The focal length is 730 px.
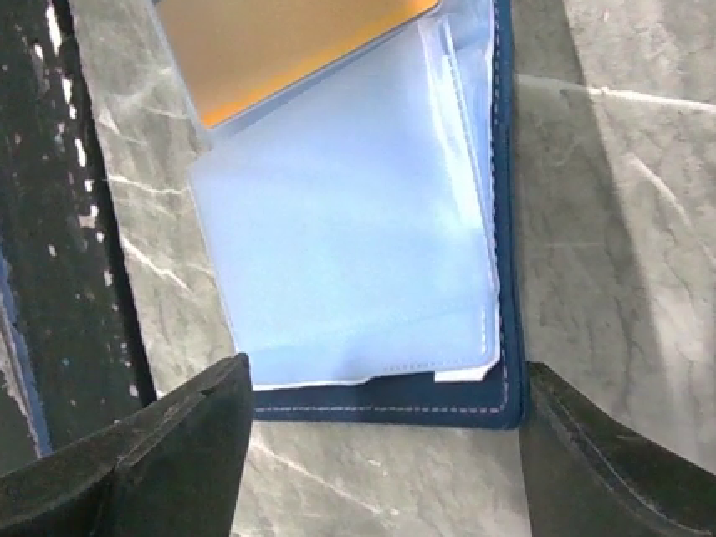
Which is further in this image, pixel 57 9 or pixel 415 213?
pixel 57 9

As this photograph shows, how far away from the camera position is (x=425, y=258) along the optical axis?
0.155 metres

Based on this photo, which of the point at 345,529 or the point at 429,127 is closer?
the point at 429,127

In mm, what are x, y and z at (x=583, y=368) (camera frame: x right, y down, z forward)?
(53, 24, 167)

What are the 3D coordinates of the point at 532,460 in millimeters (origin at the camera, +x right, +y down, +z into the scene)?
(32, 35, 128)

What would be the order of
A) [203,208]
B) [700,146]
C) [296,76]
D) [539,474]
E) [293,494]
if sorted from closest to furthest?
[539,474] < [700,146] < [296,76] < [203,208] < [293,494]

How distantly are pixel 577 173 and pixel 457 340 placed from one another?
0.152ft

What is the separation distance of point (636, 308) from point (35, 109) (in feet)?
0.689

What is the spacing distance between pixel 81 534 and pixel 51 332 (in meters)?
0.223

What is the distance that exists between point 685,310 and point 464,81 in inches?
2.67

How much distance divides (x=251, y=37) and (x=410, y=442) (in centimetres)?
11.3

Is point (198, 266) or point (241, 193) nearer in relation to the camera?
point (241, 193)

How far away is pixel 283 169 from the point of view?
18.0 cm

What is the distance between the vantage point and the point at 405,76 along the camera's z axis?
15.2 cm

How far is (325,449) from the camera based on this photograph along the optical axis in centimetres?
21.7

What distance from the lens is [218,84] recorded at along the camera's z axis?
190 mm

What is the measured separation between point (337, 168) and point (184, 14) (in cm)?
6.1

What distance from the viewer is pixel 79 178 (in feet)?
0.832

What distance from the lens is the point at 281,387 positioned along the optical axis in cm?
18.8

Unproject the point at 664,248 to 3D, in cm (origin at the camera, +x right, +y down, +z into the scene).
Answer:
(6.6, -0.4, 15.1)

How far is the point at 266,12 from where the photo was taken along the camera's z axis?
0.172 m

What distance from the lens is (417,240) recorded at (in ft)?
0.512

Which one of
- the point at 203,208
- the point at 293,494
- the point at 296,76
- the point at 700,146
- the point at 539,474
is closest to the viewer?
the point at 539,474
